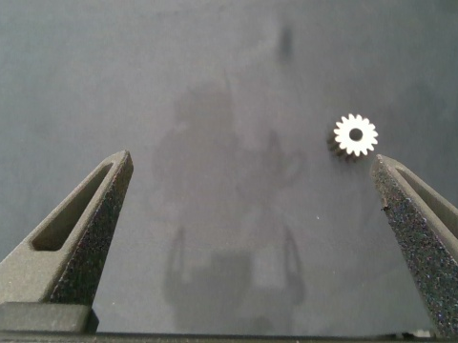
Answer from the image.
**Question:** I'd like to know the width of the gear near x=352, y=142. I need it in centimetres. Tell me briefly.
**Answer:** 4.2 centimeters or so.

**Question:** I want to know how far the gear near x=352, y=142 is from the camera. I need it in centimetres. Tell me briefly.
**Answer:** 30.1 centimeters.

